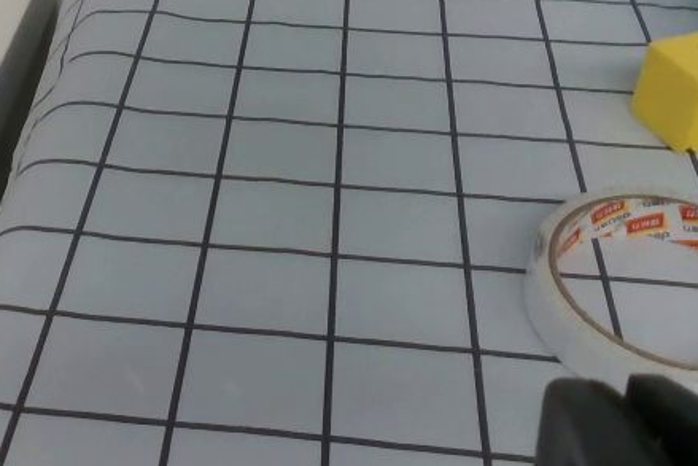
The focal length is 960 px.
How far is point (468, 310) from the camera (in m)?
0.34
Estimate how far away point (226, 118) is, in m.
0.43
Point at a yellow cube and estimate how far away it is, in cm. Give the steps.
Pixel: (695, 85)
Edge pixels: (692, 34), (692, 148)
Apparent size = 148 - 34 = 114 px
True size: about 4.9 cm
Distance from the camera = focal length * true size / apparent size = 960 * 4.9 / 114 = 41.3 cm
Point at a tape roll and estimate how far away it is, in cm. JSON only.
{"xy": [692, 223], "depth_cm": 35.7}
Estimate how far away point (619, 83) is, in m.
0.45
